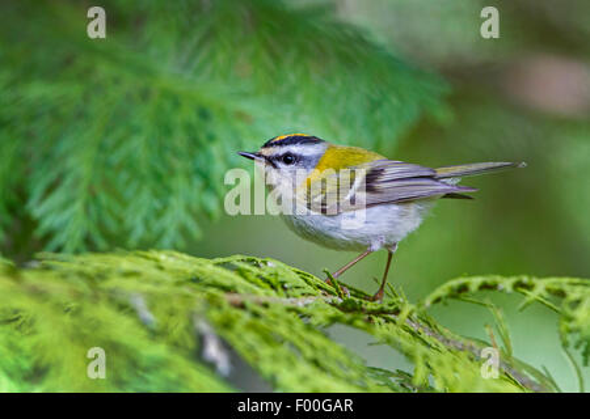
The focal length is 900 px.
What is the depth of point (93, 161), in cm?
26.8
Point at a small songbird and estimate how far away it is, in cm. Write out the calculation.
Location: (357, 194)
Edge pixels: (239, 152), (525, 165)
Apparent size = √((525 - 239)² + (165 - 152)²) = 286 px
True size ≈ 8.9 cm
Distance = focal length × true size / apparent size = 900 × 8.9 / 286 = 28.0 cm
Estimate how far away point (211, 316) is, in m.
0.16
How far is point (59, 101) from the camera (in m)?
0.28
